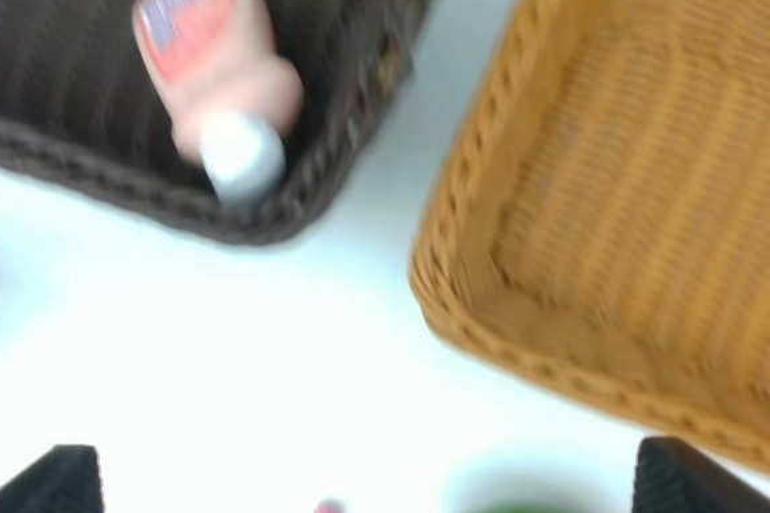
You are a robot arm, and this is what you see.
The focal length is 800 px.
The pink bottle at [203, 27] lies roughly 23 cm from the fingertips.
